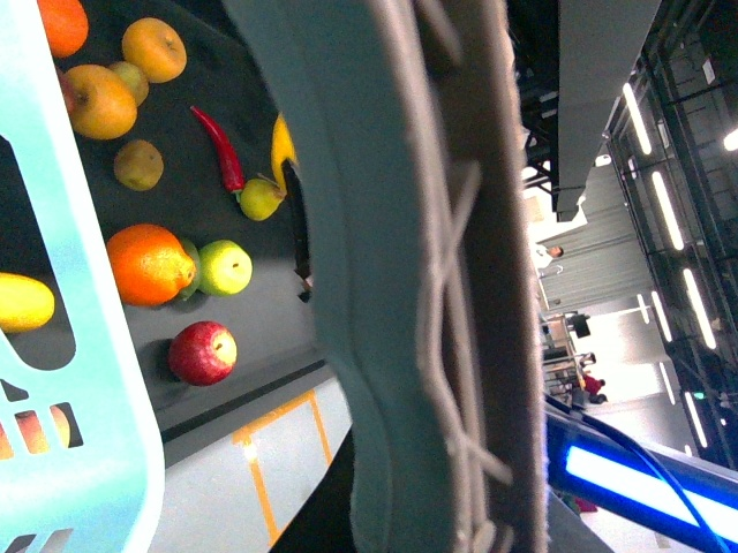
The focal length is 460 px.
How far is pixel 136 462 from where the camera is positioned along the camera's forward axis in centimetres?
19.6

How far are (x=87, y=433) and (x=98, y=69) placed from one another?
0.445 m

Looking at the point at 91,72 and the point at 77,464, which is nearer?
the point at 77,464

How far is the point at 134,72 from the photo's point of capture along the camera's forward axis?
569mm

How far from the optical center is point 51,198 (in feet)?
0.571

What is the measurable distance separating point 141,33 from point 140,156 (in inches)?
6.79

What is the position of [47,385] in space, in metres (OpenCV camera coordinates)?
(-0.143, 0.047, 0.204)

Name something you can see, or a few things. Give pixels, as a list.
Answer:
- handle (427, 288)

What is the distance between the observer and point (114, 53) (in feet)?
1.930

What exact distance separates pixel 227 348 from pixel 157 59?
38.8 centimetres

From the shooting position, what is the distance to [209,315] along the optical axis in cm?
63.7

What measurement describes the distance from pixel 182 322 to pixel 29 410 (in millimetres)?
384

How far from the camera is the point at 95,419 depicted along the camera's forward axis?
0.654 feet

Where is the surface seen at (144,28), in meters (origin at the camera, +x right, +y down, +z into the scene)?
(-0.287, -0.325, 0.586)

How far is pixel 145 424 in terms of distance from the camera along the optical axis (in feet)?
0.662

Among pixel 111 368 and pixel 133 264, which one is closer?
pixel 111 368

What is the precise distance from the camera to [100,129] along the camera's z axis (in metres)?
0.499
